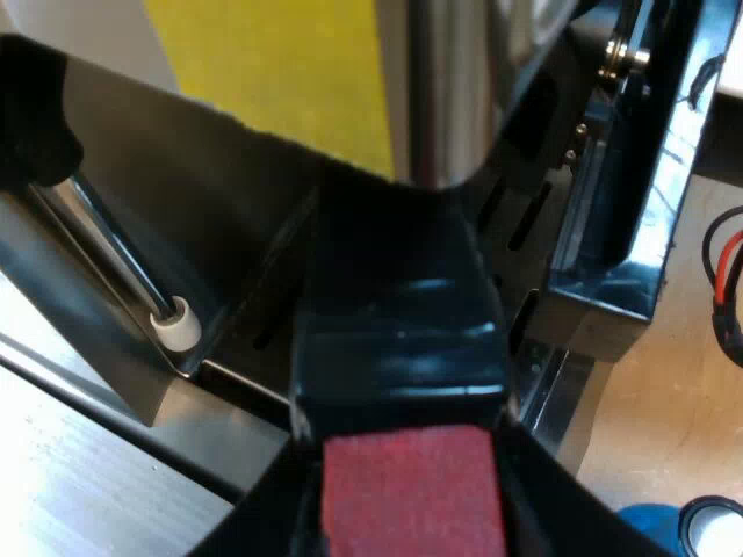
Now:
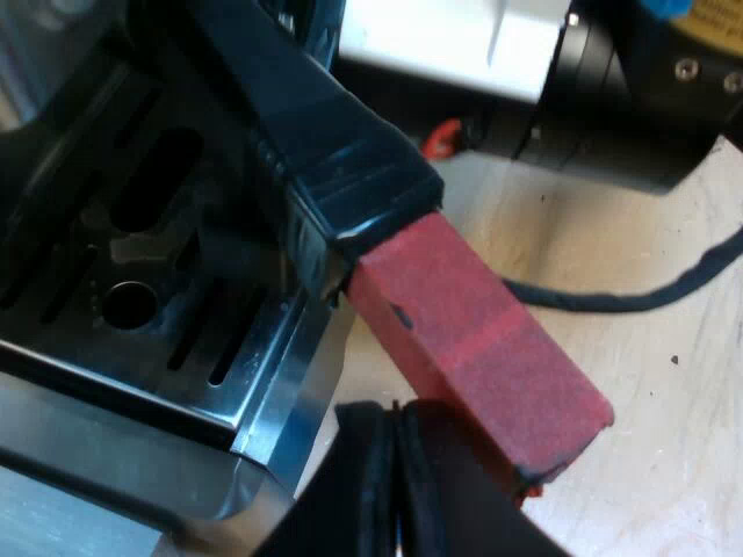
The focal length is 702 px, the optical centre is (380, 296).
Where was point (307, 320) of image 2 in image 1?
[561, 389]
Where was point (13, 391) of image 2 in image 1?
[264, 433]
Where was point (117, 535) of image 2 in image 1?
out of view
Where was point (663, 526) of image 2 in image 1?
out of view
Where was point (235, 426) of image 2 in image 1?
hidden
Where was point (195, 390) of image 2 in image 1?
hidden
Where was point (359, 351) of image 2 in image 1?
[605, 426]
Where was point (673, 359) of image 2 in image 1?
out of view
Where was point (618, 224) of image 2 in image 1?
out of view
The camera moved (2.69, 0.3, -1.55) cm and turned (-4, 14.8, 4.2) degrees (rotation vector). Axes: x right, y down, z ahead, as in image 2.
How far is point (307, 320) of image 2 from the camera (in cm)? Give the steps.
Match in image 1: (561, 389)
Lens distortion: small
Without the rotation = (561, 389) rotated by (4, -14.8, -4.2) degrees = (380, 331)
Shift in x = 380 − 307 = 73 px
Pixels from centre = 380 − 380 = 0 px
Depth = (focal length × move right − pixels from centre × move ahead) / shift = (702 × 2.69 − 0 × (-1.55)) / 73 = (1888.38 − 0) / 73 = 1888.38 / 73 = 25.9 cm
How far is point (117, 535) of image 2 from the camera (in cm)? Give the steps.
Match in image 1: out of view, so can't triangulate
Estimated depth ≈ 22.5 cm
